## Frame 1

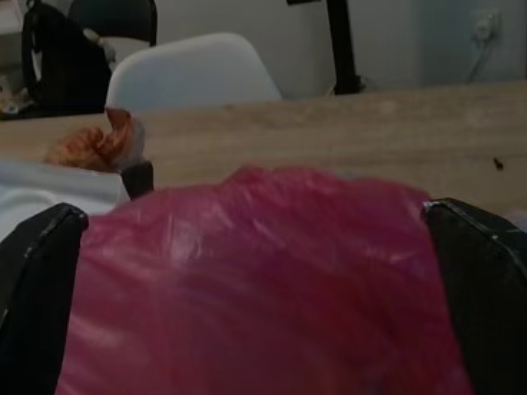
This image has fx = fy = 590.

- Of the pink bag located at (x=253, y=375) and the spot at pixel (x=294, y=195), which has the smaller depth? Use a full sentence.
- Of the pink bag located at (x=253, y=375) and the spot at pixel (x=294, y=195), the one in front from the camera's view is the pink bag located at (x=253, y=375).
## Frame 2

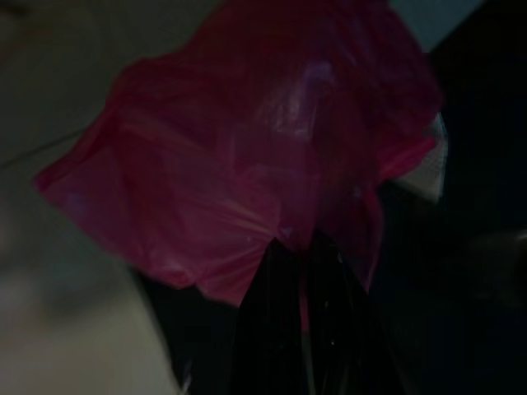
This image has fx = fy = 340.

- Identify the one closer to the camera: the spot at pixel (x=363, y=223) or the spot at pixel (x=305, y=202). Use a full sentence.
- For the spot at pixel (x=363, y=223) versus the spot at pixel (x=305, y=202), closer to the camera is the spot at pixel (x=305, y=202).
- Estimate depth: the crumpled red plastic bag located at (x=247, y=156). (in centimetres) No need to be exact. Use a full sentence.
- The crumpled red plastic bag located at (x=247, y=156) has a depth from the camera of 10 cm.
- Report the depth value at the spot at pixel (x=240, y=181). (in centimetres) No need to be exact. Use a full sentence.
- As far as I can tell, the spot at pixel (x=240, y=181) is 10 cm from the camera.
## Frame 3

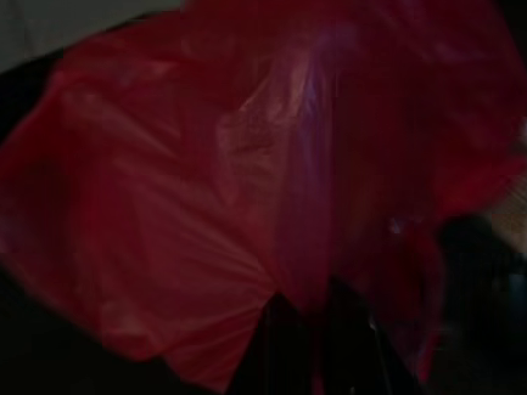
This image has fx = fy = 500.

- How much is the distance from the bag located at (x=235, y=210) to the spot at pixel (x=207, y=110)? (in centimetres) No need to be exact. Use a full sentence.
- The 3D distance between the bag located at (x=235, y=210) and the spot at pixel (x=207, y=110) comes to 2 cm.
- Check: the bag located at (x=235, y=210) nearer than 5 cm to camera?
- no
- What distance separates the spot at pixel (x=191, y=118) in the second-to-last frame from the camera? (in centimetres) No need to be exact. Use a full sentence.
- The spot at pixel (x=191, y=118) in the second-to-last frame sits 11 cm from the camera.
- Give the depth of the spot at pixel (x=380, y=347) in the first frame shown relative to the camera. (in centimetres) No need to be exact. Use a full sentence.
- The spot at pixel (x=380, y=347) in the first frame shown lies at roughly 17 cm from the camera.
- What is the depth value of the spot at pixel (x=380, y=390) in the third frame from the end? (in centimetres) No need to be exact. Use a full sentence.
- The distance from the camera to the spot at pixel (x=380, y=390) in the third frame from the end is 16 cm.
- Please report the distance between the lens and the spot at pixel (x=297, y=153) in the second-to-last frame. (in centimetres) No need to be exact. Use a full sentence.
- The camera is separated from the spot at pixel (x=297, y=153) in the second-to-last frame by 10 cm.
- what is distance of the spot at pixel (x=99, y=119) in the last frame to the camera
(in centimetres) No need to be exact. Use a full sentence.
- The distance between the lens and the spot at pixel (x=99, y=119) in the last frame is 13 cm.
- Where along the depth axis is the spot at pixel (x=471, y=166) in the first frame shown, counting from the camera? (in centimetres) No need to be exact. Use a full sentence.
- The spot at pixel (x=471, y=166) in the first frame shown has a depth from the camera of 52 cm.
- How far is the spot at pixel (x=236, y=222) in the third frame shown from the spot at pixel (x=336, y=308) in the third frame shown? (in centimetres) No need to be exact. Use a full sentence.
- The direct distance between the spot at pixel (x=236, y=222) in the third frame shown and the spot at pixel (x=336, y=308) in the third frame shown works out to 3 cm.
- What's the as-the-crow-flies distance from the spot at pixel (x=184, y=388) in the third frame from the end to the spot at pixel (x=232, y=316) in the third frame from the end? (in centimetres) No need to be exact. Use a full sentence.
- The actual distance between the spot at pixel (x=184, y=388) in the third frame from the end and the spot at pixel (x=232, y=316) in the third frame from the end is close to 2 cm.
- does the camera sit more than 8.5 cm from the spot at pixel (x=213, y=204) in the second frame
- yes
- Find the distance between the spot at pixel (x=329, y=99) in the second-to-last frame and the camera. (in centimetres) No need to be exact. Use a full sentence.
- From the lens, the spot at pixel (x=329, y=99) in the second-to-last frame is about 11 cm away.
